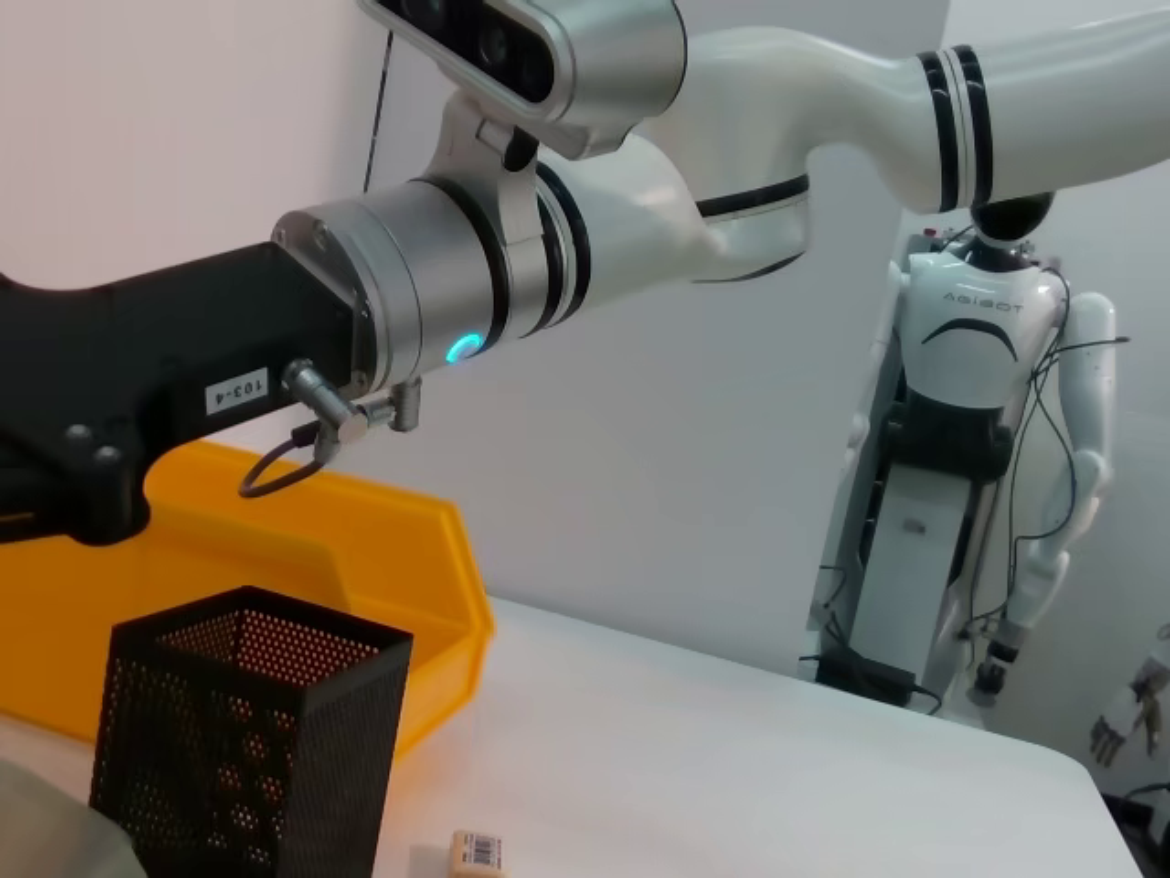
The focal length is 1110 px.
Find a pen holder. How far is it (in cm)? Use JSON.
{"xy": [247, 750], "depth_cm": 34.0}
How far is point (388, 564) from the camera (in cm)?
58.5
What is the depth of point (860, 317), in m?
0.806
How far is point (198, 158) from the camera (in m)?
0.691
